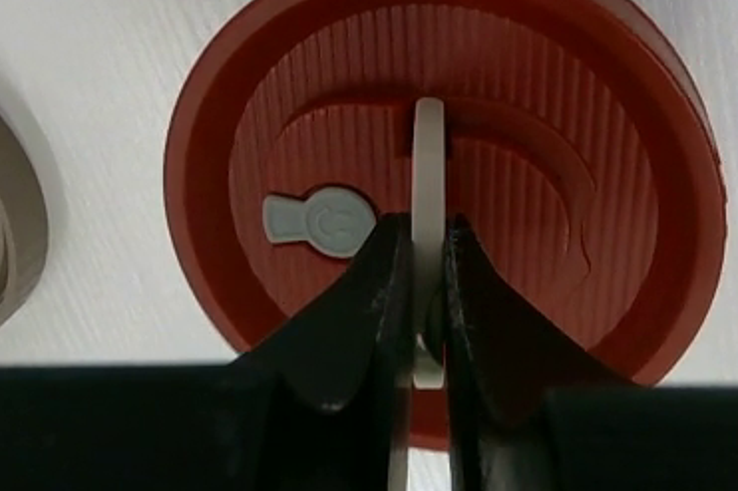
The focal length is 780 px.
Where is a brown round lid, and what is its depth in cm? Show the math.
Position in the image: (583, 179)
Endpoints: (173, 122), (718, 169)
Size in the image = √((718 − 173)² + (169 − 122)²) = 547 px
Physical size ≈ 10.5 cm
Depth = focal length × physical size ÷ size in the image = 780 × 10.5 ÷ 547 = 15.0 cm
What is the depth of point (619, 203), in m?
0.147
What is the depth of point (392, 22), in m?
0.142
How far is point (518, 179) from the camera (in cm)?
14.5
